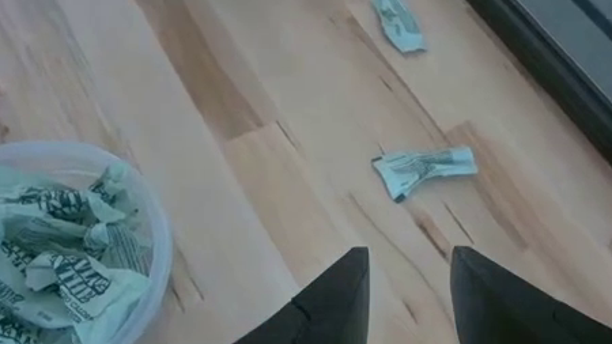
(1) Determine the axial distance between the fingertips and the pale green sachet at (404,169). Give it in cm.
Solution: 16.0
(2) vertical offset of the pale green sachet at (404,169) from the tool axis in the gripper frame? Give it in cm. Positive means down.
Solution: 2.8
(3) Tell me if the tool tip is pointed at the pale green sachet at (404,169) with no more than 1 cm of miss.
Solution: No
